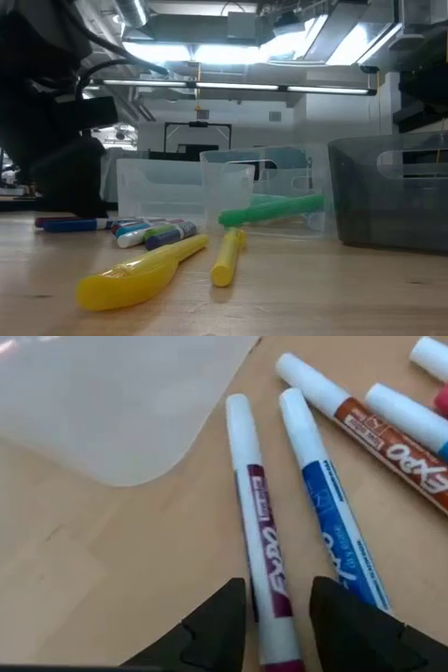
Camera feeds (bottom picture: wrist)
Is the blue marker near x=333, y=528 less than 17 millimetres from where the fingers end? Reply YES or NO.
NO

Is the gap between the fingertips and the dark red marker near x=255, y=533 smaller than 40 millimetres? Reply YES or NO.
YES

